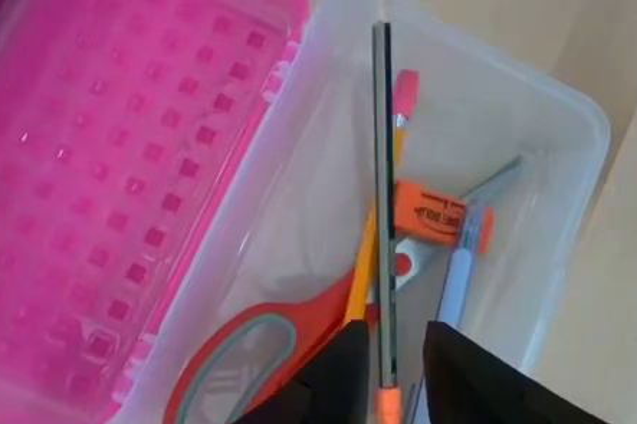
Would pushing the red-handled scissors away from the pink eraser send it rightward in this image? No.
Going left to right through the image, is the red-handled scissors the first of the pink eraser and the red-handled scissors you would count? Yes.
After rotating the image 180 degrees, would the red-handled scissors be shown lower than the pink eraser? No.
